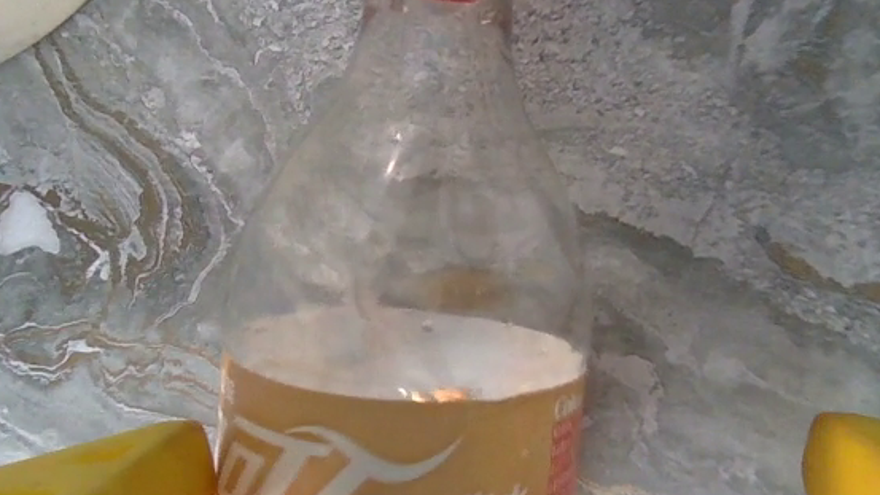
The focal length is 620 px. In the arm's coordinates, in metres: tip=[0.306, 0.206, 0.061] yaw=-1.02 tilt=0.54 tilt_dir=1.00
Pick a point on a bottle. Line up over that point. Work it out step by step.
Bottle: pixel (403, 309)
Going straight down, the gripper lands at: (510, 449)
Offset right in the image ≈ -0.012 m
Offset up in the image ≈ 0.022 m
Image right, in the arm's axes = (cos(yaw), sin(yaw)) = (cos(-1.02), sin(-1.02)) = (0.523, -0.852)
Image up, in the arm's axes = (-sin(yaw), cos(yaw)) = (0.852, 0.523)
Move = offset right · image right + offset up · image up = -0.012 · (0.523, -0.852) + 0.022 · (0.852, 0.523) = (0.012, 0.022) m
Goal = tip + move = (0.306, 0.206) + (0.012, 0.022) = (0.318, 0.228) m
Length of the move = √(0.012² + 0.022²) = 0.025 m
Lined up before moving (within 0.02 m)? 0.025 ≥ 0.02, so no
